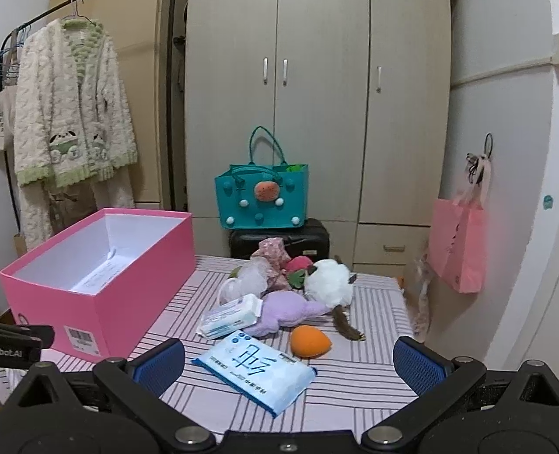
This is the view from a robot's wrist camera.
need distance the blue wipes pack @ (x=256, y=378) to the surface at (x=293, y=218)
Use m.

0.805 m

Between the blue wipes pack @ (x=256, y=378) and the surface at (x=293, y=218), which is further from where the shot was taken?

the surface at (x=293, y=218)

Would the surface at (x=446, y=332) be more than 0.8 m from the camera in this shot?

yep

the camera and the surface at (x=419, y=246) less than 0.6 m apart?

nope

Give me the range from the camera to the surface at (x=221, y=191). Use m.

1.071 m

